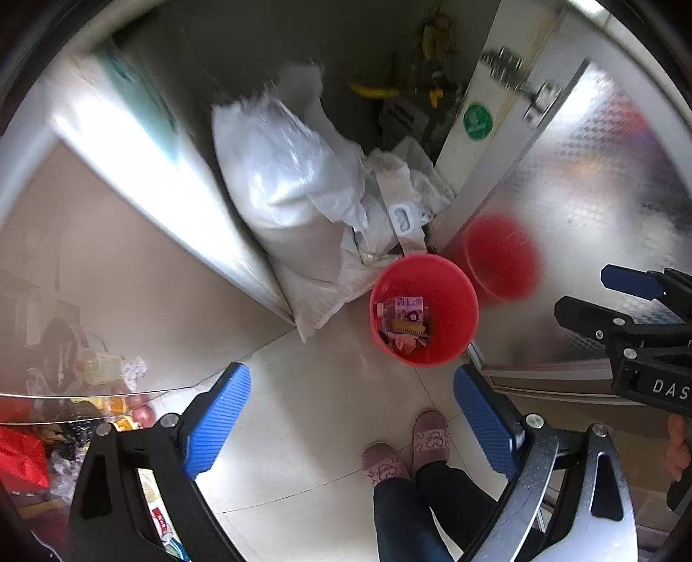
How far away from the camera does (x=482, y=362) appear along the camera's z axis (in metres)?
0.613

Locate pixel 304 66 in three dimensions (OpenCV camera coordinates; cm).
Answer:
(-5.4, -26.7, 22.9)

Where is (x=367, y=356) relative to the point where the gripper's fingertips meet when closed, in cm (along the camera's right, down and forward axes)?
(4.9, 14.6, 57.0)

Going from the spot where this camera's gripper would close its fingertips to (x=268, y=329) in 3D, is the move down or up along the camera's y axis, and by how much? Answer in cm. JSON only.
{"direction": "down", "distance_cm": 4.8}

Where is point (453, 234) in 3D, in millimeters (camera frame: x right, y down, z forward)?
(192, -102, 458)

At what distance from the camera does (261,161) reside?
0.862 feet

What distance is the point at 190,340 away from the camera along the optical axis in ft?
1.121

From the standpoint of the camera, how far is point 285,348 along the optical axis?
0.700 meters

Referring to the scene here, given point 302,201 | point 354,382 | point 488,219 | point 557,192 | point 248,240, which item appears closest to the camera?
point 557,192

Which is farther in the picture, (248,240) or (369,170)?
(248,240)

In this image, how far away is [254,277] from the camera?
0.329m

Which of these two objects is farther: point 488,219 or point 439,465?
point 439,465

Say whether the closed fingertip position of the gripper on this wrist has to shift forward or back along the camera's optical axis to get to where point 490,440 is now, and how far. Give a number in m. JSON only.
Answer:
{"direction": "back", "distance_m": 0.063}

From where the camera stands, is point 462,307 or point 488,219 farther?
point 462,307

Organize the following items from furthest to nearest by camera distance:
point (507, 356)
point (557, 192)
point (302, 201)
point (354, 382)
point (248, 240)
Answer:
point (354, 382) → point (507, 356) → point (248, 240) → point (302, 201) → point (557, 192)

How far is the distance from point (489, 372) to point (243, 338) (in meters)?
0.575

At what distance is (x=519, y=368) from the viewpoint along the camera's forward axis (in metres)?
0.450

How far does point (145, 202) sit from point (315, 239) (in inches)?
11.73

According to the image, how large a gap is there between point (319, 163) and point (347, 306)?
0.492 m

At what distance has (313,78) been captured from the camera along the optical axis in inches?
9.64

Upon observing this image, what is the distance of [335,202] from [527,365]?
468 mm

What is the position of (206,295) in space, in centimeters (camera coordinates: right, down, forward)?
(-15.4, 0.6, 25.5)

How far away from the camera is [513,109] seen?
0.199 m

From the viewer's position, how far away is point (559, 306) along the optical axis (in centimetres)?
11.9

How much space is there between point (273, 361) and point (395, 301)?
1.207 feet

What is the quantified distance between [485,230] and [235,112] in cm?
39.2

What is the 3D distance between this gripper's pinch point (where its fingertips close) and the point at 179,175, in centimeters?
18.7
